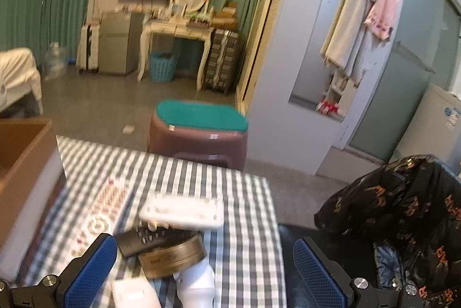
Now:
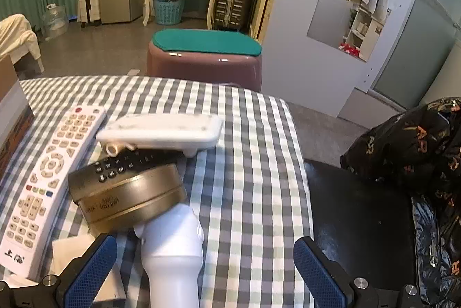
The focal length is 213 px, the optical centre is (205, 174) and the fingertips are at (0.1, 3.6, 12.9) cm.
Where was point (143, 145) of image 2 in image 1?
[174, 226]
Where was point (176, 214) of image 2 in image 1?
[200, 264]
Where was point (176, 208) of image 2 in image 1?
[199, 261]
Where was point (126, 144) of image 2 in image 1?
[162, 224]
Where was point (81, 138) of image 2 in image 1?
[119, 208]
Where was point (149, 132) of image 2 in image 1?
[179, 217]
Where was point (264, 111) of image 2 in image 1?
[250, 190]
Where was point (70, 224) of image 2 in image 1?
[117, 270]
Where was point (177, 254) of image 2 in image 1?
[201, 287]
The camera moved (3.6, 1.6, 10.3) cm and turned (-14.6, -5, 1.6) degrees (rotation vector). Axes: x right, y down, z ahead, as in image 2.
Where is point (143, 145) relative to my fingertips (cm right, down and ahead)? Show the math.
Match in image 1: (174, 226)
Lens distortion: small
Without the rotation = (174, 226) rotated by (14.6, 5, -1.6) degrees = (194, 171)
Disparity in x = 194 − 143 = 51 px
Pixels from centre = 194 − 205 = -11 px
Depth = (focal length × move right − pixels from centre × move ahead) ÷ disparity = (213 × 3.6 − (-11) × 10.3) ÷ 51 = (766.8 − (-113.3)) ÷ 51 = 880.1 ÷ 51 = 17.3 cm
Right of the camera ≈ -5.3 cm
Down from the camera ≈ -2.4 cm
Offset = (right, down, depth) − fingertips = (-5.3, -2.4, 17.3) − (0.1, 3.6, 12.9) = (-5.4, -6.0, 4.4) cm
If I closed now, would that point be between the fingertips? no
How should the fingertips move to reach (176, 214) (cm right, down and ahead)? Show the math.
Match in image 1: (200, 264)
Lens distortion: small
Without the rotation = (200, 264) rotated by (14.6, 5, -1.6) degrees = (220, 205)
Disparity in x = 220 − 176 = 44 px
Pixels from centre = 220 − 205 = 15 px
Depth = (focal length × move right − pixels from centre × move ahead) ÷ disparity = (213 × 3.6 − 15 × 10.3) ÷ 44 = (766.8 − 154.5) ÷ 44 = 612.3 ÷ 44 = 13.9 cm
Right of the camera = (x − centre x) × depth ÷ focal length = (176 − 205) × 13.9 ÷ 213 = -1.9 cm
Down from the camera = (y − centre y) × depth ÷ focal length = (214 − 174) × 13.9 ÷ 213 = 2.6 cm
Offset = (right, down, depth) − fingertips = (-1.9, 2.6, 13.9) − (0.1, 3.6, 12.9) = (-2.0, -1.0, 1.0) cm
If I closed now, would that point be between the fingertips? maybe
